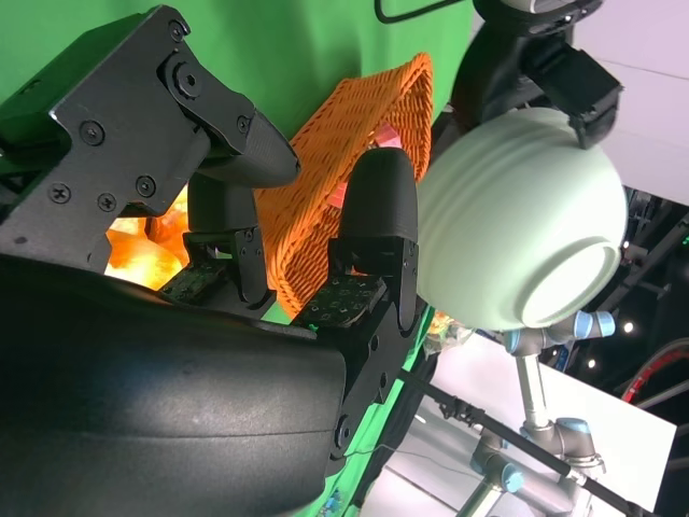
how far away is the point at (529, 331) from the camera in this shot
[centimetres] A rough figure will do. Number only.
143
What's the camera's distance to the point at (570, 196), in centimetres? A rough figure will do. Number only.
30
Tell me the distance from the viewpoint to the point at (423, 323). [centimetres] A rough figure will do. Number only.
103
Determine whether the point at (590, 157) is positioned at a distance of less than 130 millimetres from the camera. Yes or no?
No
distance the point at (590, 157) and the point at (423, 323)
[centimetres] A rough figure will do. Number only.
76
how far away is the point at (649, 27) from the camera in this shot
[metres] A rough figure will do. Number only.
1.94
